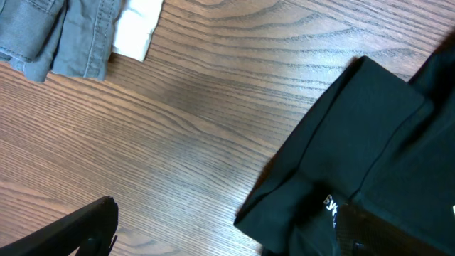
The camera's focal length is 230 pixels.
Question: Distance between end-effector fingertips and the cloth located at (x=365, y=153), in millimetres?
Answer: 169 millimetres.

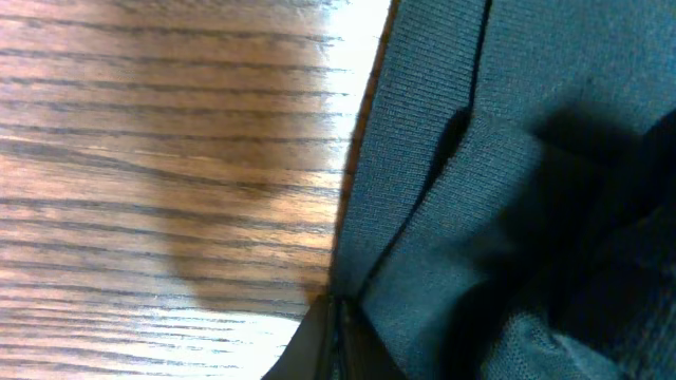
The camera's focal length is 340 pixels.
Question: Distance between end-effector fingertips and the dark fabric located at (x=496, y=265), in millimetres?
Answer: 45 millimetres.

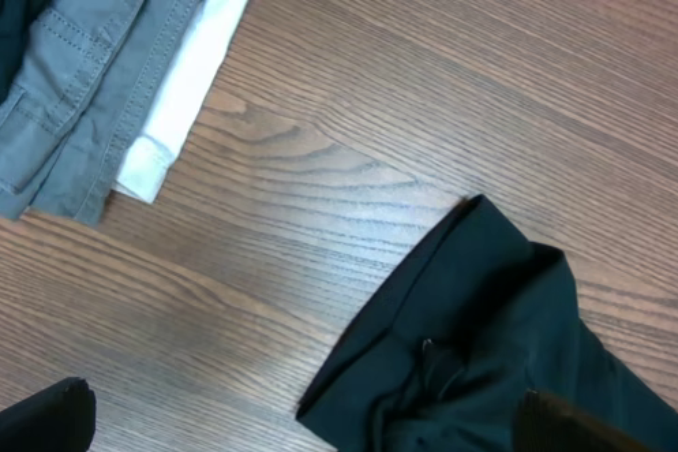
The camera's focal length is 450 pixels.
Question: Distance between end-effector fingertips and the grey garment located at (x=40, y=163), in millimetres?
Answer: 219 millimetres.

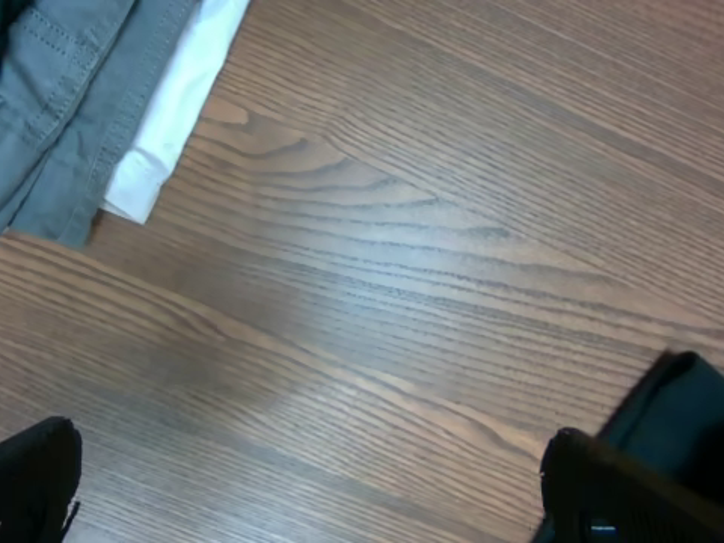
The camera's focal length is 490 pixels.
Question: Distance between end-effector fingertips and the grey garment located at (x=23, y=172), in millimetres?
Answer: 218 millimetres.

